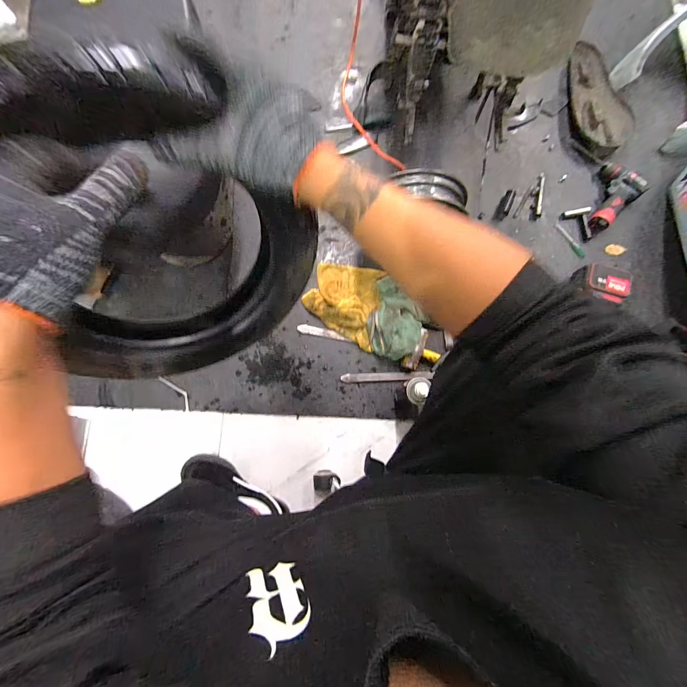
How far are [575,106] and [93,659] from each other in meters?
1.448

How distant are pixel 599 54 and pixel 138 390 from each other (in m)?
1.624

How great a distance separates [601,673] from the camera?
5.66 inches

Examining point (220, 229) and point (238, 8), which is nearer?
point (220, 229)

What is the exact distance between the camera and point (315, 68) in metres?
1.018

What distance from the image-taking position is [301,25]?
42.20 inches

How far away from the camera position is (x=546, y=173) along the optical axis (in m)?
0.936

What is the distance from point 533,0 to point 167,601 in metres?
0.866

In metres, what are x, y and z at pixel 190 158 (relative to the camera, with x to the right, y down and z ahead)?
(-0.131, -0.158, 0.277)

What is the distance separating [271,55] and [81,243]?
46.70 inches

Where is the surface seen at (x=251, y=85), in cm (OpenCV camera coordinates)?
(-7.1, -20.1, 25.2)

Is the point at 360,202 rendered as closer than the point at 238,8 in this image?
Yes

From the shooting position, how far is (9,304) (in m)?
0.198

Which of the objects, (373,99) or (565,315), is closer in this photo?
(565,315)

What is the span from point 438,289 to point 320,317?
0.589 m

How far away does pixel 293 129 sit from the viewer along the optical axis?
0.873ft

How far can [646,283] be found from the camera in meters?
0.887

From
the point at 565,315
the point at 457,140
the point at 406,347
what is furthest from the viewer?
the point at 457,140

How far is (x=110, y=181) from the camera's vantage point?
21.7 cm

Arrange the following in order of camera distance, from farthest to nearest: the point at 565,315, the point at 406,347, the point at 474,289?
the point at 406,347 > the point at 474,289 > the point at 565,315

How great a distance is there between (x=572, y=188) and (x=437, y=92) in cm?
47.5

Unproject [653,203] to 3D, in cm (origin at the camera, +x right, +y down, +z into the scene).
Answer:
(88.0, -39.9, 91.7)

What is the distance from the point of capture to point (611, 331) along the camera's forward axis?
21.3cm
